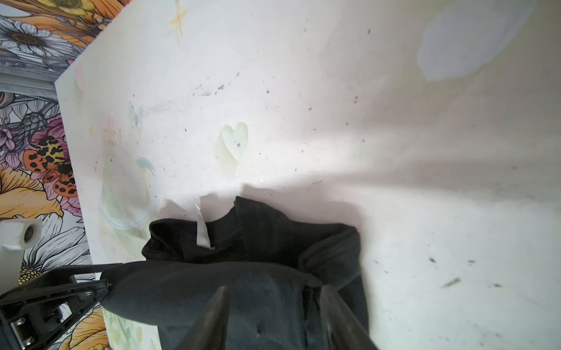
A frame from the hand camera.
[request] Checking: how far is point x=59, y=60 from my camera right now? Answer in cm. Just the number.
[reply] 40.7
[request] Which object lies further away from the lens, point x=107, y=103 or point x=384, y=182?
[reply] point x=107, y=103
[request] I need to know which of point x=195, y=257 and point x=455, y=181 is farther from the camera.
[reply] point x=195, y=257
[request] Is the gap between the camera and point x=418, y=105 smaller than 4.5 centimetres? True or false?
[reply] False.
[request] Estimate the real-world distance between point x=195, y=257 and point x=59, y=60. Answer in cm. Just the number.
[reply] 50.4
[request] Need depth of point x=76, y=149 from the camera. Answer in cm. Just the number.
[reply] 47.0
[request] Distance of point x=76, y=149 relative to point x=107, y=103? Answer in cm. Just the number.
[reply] 24.2
